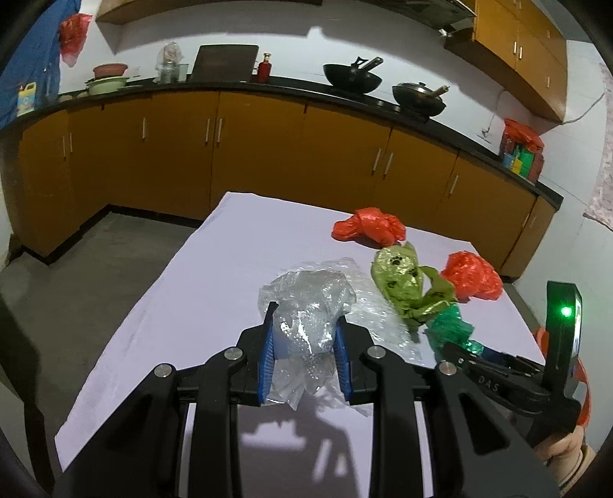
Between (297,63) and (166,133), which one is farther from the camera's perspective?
(297,63)

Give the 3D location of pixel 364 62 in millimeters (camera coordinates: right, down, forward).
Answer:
(283, -910, 861)

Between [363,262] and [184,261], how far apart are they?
24.8 centimetres

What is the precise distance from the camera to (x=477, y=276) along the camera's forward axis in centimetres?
29.3

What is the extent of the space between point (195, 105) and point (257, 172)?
0.44 m

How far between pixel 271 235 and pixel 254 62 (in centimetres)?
138.3

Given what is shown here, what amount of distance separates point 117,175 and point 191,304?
131.4 centimetres

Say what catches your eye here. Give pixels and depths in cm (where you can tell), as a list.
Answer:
- crumpled clear plastic bag [307,307]
- lilac table [199,291]: 22.6 cm

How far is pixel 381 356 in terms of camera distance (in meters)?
0.07

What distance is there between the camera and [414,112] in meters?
1.04

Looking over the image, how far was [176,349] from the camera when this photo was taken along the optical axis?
0.17m

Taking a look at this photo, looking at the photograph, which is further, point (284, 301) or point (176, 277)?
point (176, 277)

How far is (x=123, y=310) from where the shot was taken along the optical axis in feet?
2.29

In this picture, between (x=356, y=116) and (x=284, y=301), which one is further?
(x=356, y=116)

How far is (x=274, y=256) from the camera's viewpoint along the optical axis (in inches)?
12.15

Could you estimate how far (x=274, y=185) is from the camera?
3.411 feet

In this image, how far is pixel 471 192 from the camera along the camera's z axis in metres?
1.00

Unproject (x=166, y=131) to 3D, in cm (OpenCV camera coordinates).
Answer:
(-66.2, -55.3, 87.1)
